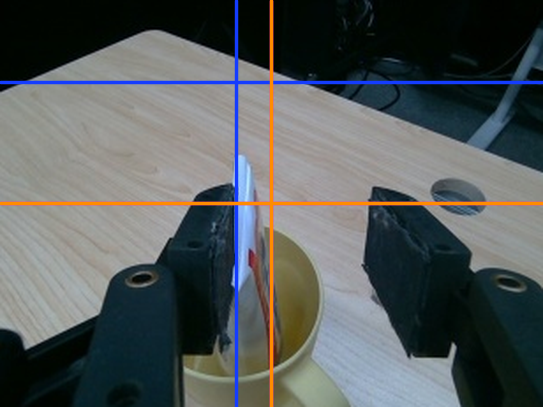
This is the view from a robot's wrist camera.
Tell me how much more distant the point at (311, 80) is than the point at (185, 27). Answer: Looks like 9.2 inches.
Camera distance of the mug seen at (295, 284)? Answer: About 8.4 inches from the camera.
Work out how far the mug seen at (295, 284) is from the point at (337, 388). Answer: That's roughly 2.5 inches.
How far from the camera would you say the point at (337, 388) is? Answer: 6.4 inches or so.
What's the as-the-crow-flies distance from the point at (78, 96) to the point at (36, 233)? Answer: ~9.3 inches
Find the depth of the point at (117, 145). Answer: Maybe 16.7 inches.
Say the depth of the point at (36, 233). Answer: I'd estimate 13.3 inches.
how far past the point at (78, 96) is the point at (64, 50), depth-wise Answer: 16.2 inches farther.
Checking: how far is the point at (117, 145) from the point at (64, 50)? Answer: They're about 25.9 inches apart.
